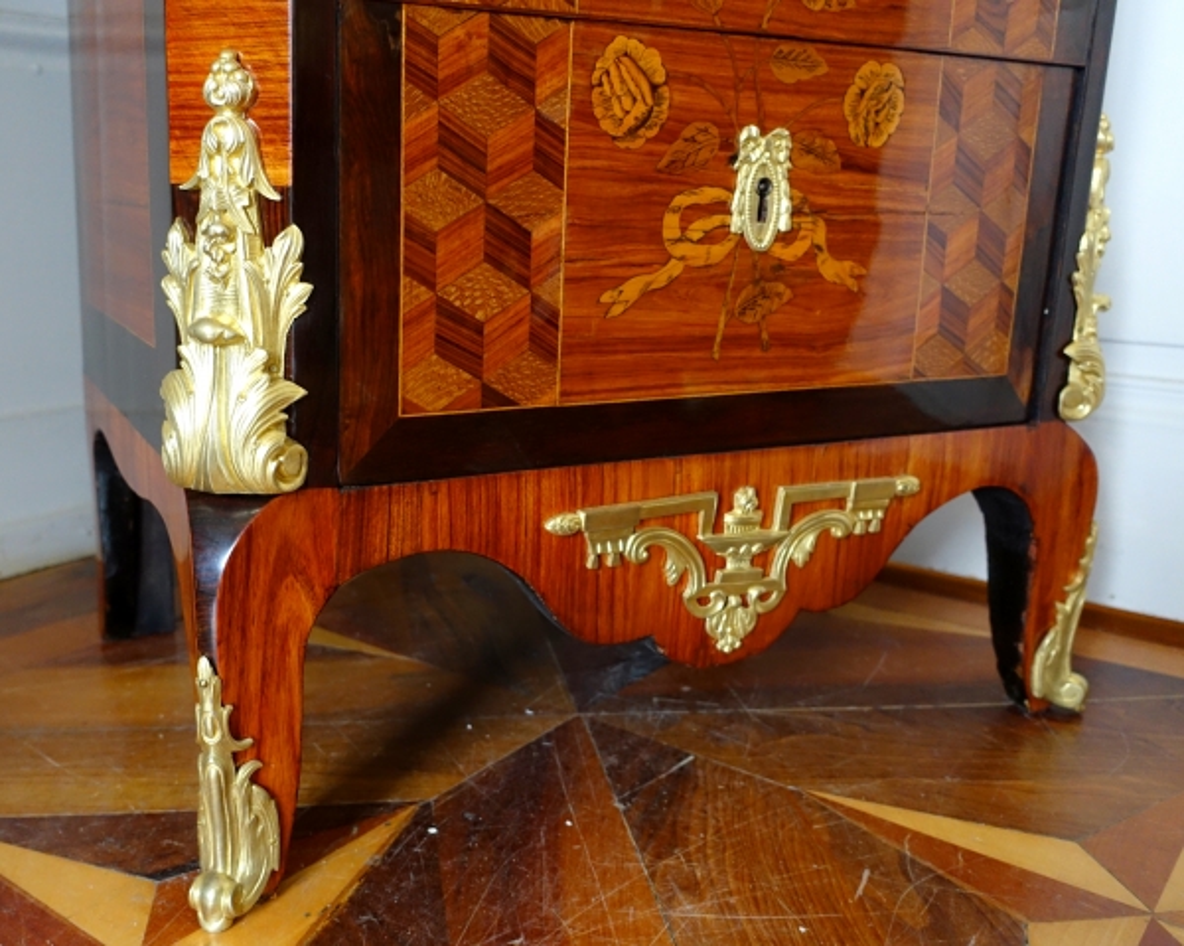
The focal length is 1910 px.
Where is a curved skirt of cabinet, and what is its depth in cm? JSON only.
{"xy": [632, 550], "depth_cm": 101.0}
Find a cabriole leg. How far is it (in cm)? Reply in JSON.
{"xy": [253, 684], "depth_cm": 91.3}
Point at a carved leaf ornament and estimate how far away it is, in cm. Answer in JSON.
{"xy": [231, 315], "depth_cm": 87.4}
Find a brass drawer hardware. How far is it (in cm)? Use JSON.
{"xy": [762, 186], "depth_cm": 99.7}
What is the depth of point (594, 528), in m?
0.99
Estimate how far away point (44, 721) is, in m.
1.14
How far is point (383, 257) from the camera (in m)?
0.89
